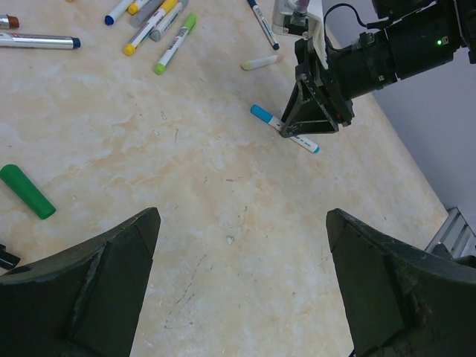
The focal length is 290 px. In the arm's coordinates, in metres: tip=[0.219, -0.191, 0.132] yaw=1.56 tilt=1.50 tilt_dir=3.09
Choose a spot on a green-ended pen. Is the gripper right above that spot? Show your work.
Green-ended pen: pixel (12, 175)
Going straight down, the gripper lands at: (163, 276)
Offset right in the image ≈ -0.119 m
Offset up in the image ≈ 0.041 m
Image right, in the arm's axes = (cos(yaw), sin(yaw)) = (cos(1.56), sin(1.56)) = (0.011, 1.000)
Image up, in the arm's axes = (-sin(yaw), cos(yaw)) = (-1.000, 0.011)
Move = offset right × image right + offset up × image up = -0.119 × (0.011, 1.000) + 0.041 × (-1.000, 0.011) = (-0.042, -0.119) m
New position = tip + move = (0.219, -0.191) + (-0.042, -0.119) = (0.177, -0.310) m
Distance to move = √((-0.042)² + (-0.119)²) = 0.126 m
Lined up (within 0.02 m)? 0.126 ≥ 0.02, so no
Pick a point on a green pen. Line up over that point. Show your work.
Green pen: pixel (189, 24)
Going straight down, the gripper lands at: (163, 276)
Offset right in the image ≈ -0.031 m (measured parallel to the ground, though from here the point appears right of the landing spot)
Offset up in the image ≈ 0.324 m
Image right, in the arm's axes = (cos(yaw), sin(yaw)) = (cos(1.56), sin(1.56)) = (0.011, 1.000)
Image up, in the arm's axes = (-sin(yaw), cos(yaw)) = (-1.000, 0.011)
Move = offset right × image right + offset up × image up = -0.031 × (0.011, 1.000) + 0.324 × (-1.000, 0.011) = (-0.324, -0.027) m
New position = tip + move = (0.219, -0.191) + (-0.324, -0.027) = (-0.105, -0.218) m
Distance to move = √((-0.324)² + (-0.027)²) = 0.325 m
Lined up before moving (within 0.02 m)? 0.325 ≥ 0.02, so no
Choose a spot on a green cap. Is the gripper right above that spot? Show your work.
Green cap: pixel (159, 70)
Going straight down, the gripper lands at: (163, 276)
Offset right in the image ≈ -0.049 m
Offset up in the image ≈ 0.214 m
Image right, in the arm's axes = (cos(yaw), sin(yaw)) = (cos(1.56), sin(1.56)) = (0.011, 1.000)
Image up, in the arm's axes = (-sin(yaw), cos(yaw)) = (-1.000, 0.011)
Move = offset right × image right + offset up × image up = -0.049 × (0.011, 1.000) + 0.214 × (-1.000, 0.011) = (-0.215, -0.047) m
New position = tip + move = (0.219, -0.191) + (-0.215, -0.047) = (0.004, -0.238) m
Distance to move = √((-0.215)² + (-0.047)²) = 0.220 m
Lined up (within 0.02 m)? 0.220 ≥ 0.02, so no
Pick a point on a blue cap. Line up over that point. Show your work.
Blue cap: pixel (108, 20)
Going straight down, the gripper lands at: (163, 276)
Offset right in the image ≈ -0.116 m
Offset up in the image ≈ 0.249 m
Image right, in the arm's axes = (cos(yaw), sin(yaw)) = (cos(1.56), sin(1.56)) = (0.011, 1.000)
Image up, in the arm's axes = (-sin(yaw), cos(yaw)) = (-1.000, 0.011)
Move = offset right × image right + offset up × image up = -0.116 × (0.011, 1.000) + 0.249 × (-1.000, 0.011) = (-0.250, -0.113) m
New position = tip + move = (0.219, -0.191) + (-0.250, -0.113) = (-0.031, -0.304) m
Distance to move = √((-0.250)² + (-0.113)²) = 0.274 m
Lined up before moving (within 0.02 m)? 0.274 ≥ 0.02, so no
